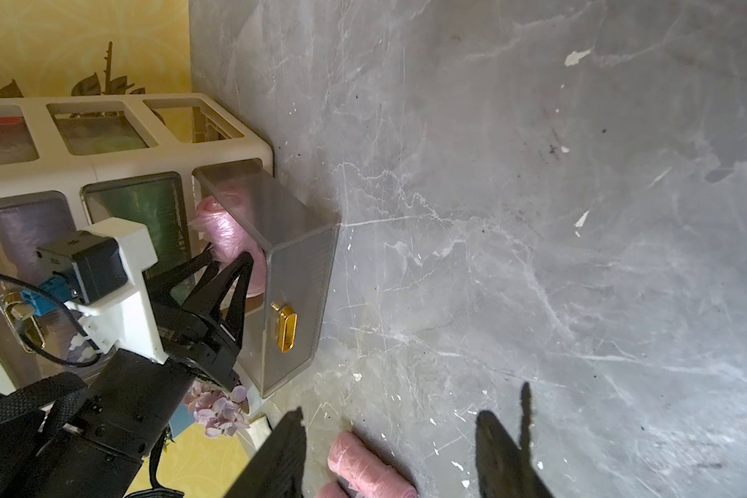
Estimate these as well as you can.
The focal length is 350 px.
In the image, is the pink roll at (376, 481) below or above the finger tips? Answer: The pink roll at (376, 481) appears below the finger tips in the image.
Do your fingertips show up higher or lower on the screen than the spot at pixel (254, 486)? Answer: The fingertips are higher in the shot.
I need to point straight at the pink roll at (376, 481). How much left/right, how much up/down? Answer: I'd say 0.3 inches to the left and 10.0 inches down.
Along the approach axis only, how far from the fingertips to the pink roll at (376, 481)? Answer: 5.3 inches more.
